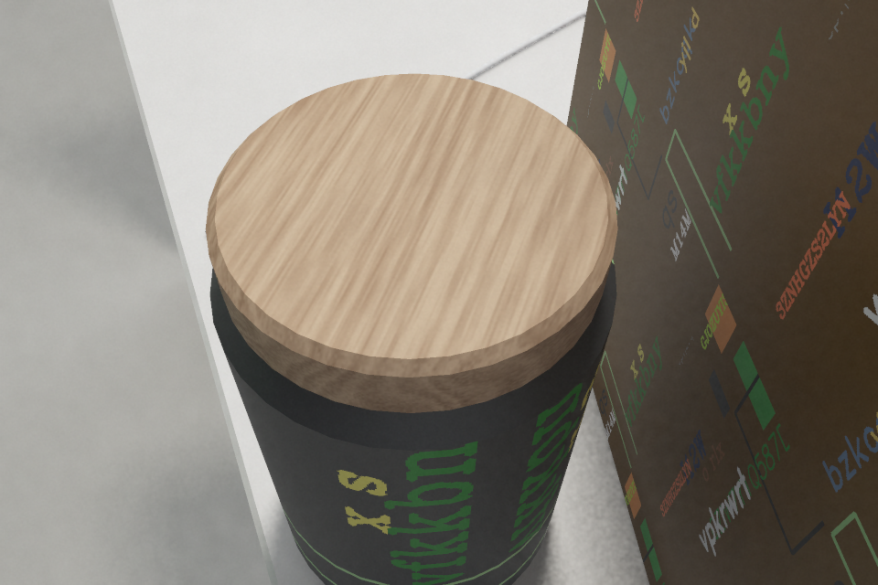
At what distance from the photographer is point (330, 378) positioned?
124mm

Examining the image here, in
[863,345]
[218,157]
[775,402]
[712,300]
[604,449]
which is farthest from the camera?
[218,157]

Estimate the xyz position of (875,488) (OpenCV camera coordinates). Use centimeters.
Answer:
(6.3, 2.8, 11.5)

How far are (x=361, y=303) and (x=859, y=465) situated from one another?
79mm

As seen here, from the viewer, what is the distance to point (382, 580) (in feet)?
0.618

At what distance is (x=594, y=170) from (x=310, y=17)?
28.4 cm

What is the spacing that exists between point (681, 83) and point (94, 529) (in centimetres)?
93.6

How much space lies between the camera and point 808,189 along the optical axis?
0.124m

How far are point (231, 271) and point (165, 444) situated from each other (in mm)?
933

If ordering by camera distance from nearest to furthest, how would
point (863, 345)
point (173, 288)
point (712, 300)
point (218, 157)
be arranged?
point (863, 345)
point (712, 300)
point (218, 157)
point (173, 288)

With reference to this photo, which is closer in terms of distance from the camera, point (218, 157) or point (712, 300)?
point (712, 300)

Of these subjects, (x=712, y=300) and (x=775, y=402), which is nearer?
(x=775, y=402)

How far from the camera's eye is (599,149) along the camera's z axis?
0.750 ft

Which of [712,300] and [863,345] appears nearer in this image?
[863,345]

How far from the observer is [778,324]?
138 millimetres

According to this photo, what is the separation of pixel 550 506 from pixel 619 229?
7.7 centimetres

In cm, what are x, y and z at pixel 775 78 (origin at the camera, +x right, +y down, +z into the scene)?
(5.5, -3.5, 13.1)

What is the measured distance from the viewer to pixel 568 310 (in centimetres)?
12.6

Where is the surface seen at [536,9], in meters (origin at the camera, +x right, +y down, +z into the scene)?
(0.048, -0.140, 0.394)

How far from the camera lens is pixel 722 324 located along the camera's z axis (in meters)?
0.160

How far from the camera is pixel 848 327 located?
4.63 inches

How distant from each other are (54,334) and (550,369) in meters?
1.098

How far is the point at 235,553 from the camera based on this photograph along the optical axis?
0.907 meters
